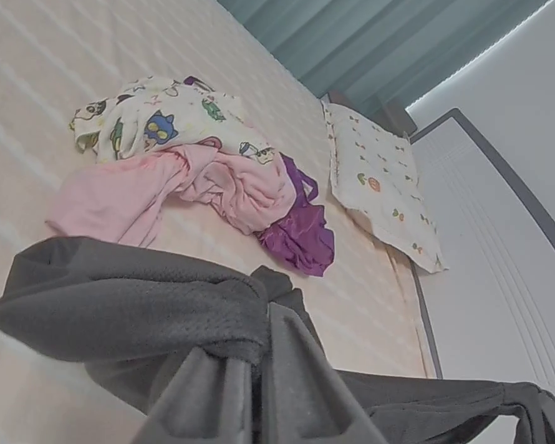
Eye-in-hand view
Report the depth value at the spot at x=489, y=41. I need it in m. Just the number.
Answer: 1.351
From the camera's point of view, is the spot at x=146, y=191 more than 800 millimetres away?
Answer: nope
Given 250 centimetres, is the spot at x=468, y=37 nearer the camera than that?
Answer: yep
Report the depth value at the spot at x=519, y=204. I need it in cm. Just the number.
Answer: 85.6
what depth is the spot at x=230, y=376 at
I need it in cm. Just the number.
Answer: 7.4
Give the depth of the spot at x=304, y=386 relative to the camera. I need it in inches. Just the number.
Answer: 2.8
